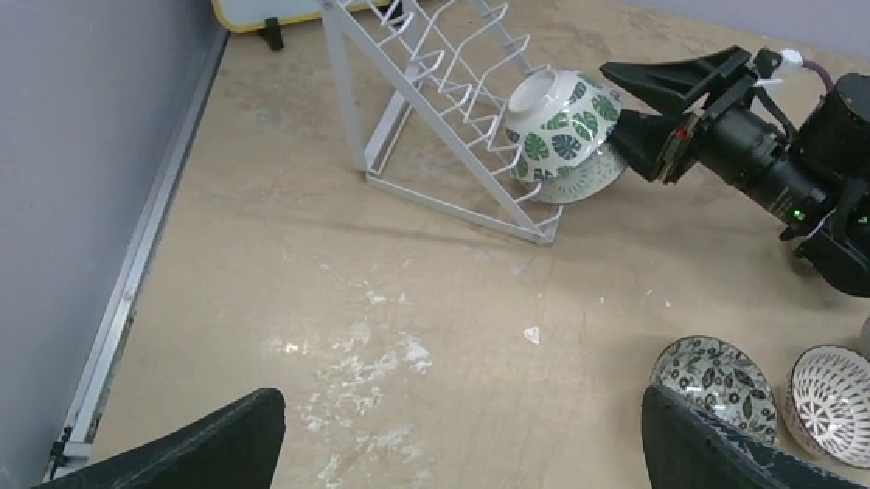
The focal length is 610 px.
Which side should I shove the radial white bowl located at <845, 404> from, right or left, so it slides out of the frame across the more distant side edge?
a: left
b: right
b
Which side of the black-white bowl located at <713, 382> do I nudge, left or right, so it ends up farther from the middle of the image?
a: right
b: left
b
